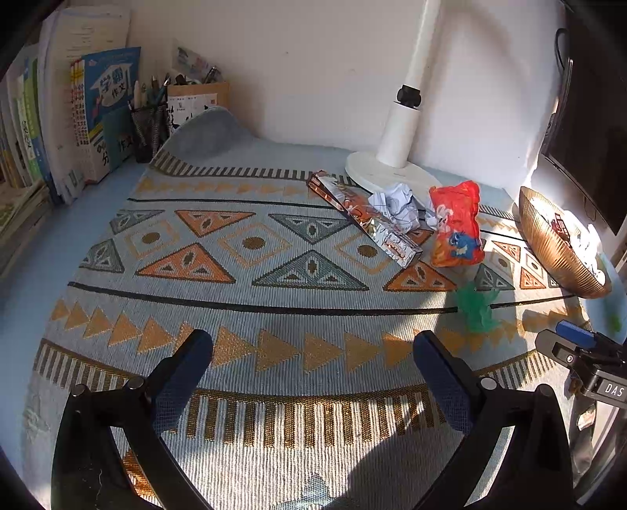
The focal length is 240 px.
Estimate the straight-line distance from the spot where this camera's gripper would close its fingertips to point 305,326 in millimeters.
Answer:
20

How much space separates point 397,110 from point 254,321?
0.320 meters

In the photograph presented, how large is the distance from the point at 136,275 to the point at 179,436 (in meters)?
0.125

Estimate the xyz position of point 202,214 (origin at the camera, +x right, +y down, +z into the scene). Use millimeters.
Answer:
(-106, -47, 216)

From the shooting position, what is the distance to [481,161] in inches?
15.07

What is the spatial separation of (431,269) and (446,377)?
0.497 ft

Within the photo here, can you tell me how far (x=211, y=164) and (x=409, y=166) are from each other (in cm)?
30.4

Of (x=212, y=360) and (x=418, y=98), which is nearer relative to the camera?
(x=212, y=360)

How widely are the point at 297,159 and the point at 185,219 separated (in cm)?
19.4

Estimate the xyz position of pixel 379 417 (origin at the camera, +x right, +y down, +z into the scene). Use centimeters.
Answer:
(3.9, 8.7, 11.1)

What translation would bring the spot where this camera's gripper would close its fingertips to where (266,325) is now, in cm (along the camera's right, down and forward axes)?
(-2.8, 0.5, 1.5)

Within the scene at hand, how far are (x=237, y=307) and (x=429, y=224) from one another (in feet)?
0.686

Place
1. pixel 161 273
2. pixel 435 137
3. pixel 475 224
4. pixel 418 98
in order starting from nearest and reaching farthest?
pixel 161 273 → pixel 475 224 → pixel 418 98 → pixel 435 137

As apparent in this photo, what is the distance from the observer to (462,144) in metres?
0.364

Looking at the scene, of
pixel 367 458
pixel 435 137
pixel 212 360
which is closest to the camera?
pixel 367 458

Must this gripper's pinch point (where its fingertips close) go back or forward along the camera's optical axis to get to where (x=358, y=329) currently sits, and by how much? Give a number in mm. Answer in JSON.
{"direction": "forward", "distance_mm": 22}

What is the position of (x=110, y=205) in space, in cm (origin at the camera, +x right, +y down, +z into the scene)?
(-24.2, -6.8, 21.0)

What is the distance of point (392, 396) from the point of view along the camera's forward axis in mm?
121

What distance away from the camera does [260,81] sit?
29.5 cm

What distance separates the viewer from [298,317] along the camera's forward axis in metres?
0.154

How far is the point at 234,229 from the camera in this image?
0.205 meters

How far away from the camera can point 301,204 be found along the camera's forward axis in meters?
0.247

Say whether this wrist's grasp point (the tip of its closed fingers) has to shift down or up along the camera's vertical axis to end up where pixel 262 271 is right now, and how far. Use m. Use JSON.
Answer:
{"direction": "up", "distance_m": 0.028}

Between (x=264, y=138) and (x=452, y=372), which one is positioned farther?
(x=264, y=138)

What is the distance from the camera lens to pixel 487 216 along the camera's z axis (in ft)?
1.046

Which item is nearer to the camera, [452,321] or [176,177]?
[452,321]

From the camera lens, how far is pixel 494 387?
5.5cm
